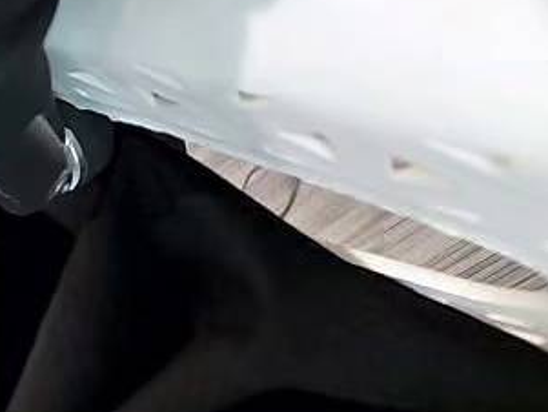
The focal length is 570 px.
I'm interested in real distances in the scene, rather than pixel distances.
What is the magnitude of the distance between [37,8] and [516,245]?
65 mm

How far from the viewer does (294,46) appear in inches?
2.47

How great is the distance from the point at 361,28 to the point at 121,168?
0.059 meters

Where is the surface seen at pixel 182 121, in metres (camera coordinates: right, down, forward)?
(-0.013, -0.012, 0.083)

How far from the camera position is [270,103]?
0.068 metres

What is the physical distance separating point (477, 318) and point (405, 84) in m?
0.048

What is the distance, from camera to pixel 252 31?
6.4 cm

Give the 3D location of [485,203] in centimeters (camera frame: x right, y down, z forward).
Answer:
(2.3, -0.1, 7.0)

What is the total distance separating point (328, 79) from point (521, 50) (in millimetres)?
18

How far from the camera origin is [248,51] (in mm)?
65

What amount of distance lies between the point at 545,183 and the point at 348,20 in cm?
2.5

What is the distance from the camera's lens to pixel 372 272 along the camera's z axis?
95 millimetres

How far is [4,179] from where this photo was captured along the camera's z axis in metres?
0.087

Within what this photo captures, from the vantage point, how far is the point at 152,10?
0.226ft

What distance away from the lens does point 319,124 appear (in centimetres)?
6.8

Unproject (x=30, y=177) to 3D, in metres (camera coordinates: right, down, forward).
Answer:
(-0.040, -0.005, 0.090)

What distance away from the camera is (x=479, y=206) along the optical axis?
0.231 ft
